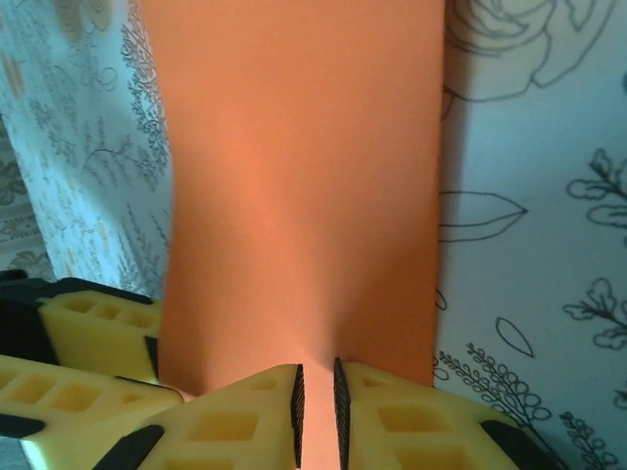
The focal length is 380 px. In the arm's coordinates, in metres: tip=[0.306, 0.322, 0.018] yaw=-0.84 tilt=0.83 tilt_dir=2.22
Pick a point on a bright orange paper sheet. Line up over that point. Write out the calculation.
Bright orange paper sheet: pixel (301, 103)
Going straight down, the gripper lands at: (331, 373)
Error right in the image ≈ -0.008 m
Error up in the image ≈ 0.063 m
Image right, in the arm's axes = (cos(yaw), sin(yaw)) = (cos(-0.84), sin(-0.84)) = (0.667, -0.745)
Image up, in the arm's axes = (-sin(yaw), cos(yaw)) = (0.745, 0.667)
Move = error right × image right + error up × image up = -0.008 × (0.667, -0.745) + 0.063 × (0.745, 0.667) = (0.042, 0.048) m
Goal = tip + move = (0.306, 0.322) + (0.042, 0.048) = (0.348, 0.370) m
Distance to move = √(0.042² + 0.048²) = 0.064 m
Lined up already (within 0.02 m)? 0.064 ≥ 0.02, so no
